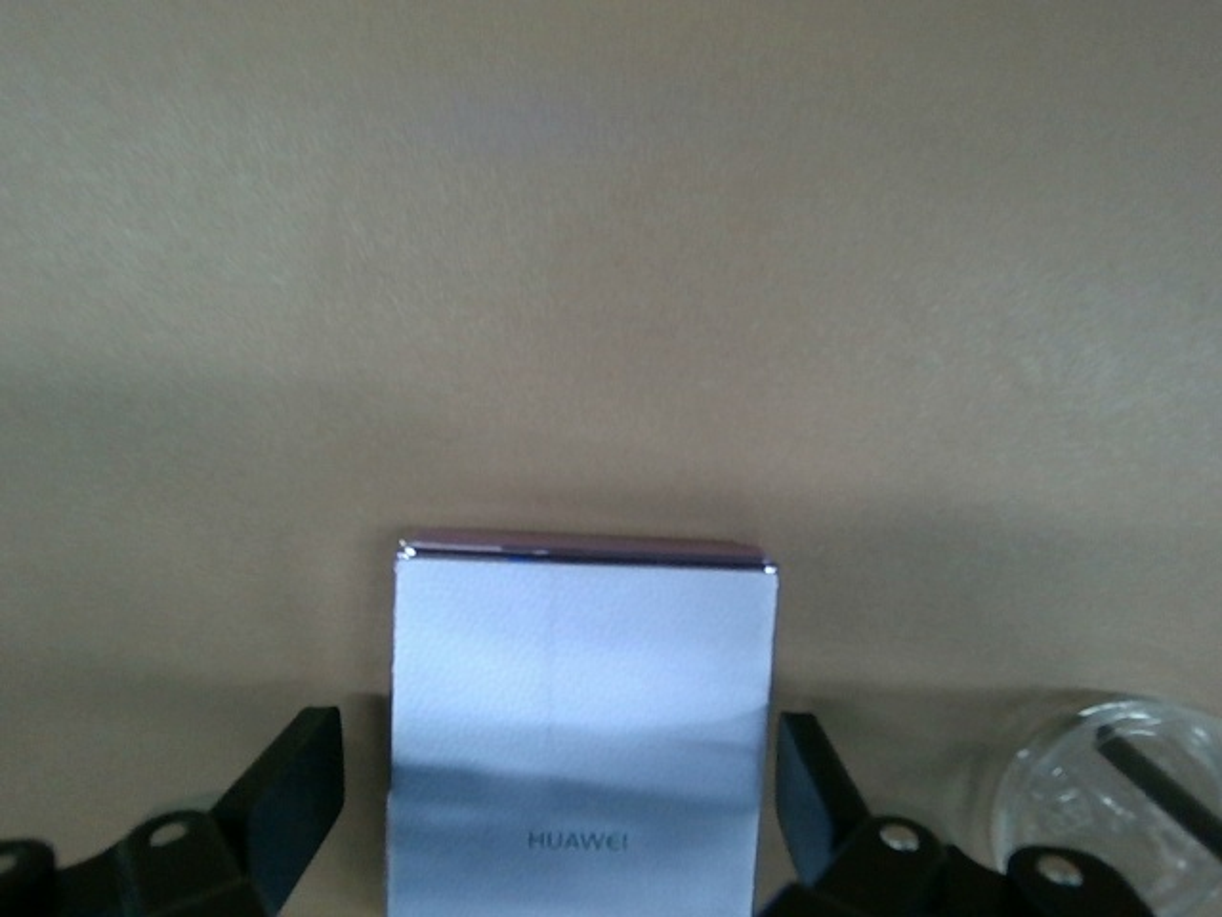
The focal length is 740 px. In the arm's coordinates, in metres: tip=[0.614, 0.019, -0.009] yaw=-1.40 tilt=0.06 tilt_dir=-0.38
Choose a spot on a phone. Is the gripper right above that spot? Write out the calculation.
Phone: pixel (583, 709)
Going straight down, the gripper lands at: (567, 730)
Offset right in the picture ≈ 0.004 m
Offset up in the picture ≈ 0.011 m
Picture right, in the arm's axes = (cos(yaw), sin(yaw)) = (cos(-1.40), sin(-1.40)) = (0.170, -0.985)
Picture up, in the arm's axes = (-sin(yaw), cos(yaw)) = (0.985, 0.170)
Move = offset right × picture right + offset up × picture up = 0.004 × (0.170, -0.985) + 0.011 × (0.985, 0.170) = (0.012, -0.002) m
Target = tip + move = (0.614, 0.019) + (0.012, -0.002) = (0.626, 0.017) m
Distance to move = √(0.012² + (-0.002)²) = 0.012 m
Lined up (within 0.02 m)? 0.012 < 0.02, so yes
